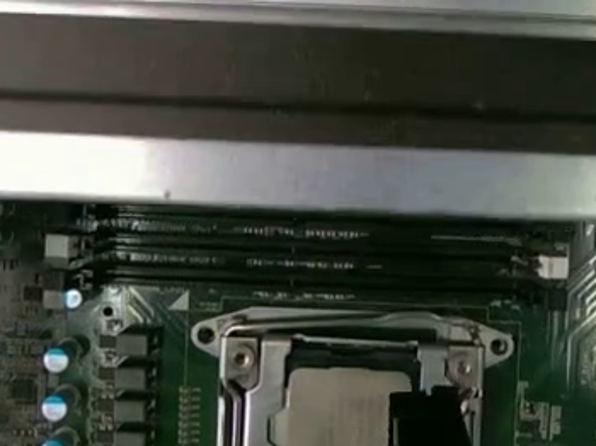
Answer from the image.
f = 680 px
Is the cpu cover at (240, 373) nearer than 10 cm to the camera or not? No
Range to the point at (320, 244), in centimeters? 21.7 cm
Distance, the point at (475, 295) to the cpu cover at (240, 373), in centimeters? 7.8 cm
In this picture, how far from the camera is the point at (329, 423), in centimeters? 21.6 cm
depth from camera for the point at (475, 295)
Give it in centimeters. 21.4 cm
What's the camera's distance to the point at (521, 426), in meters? 0.218 m
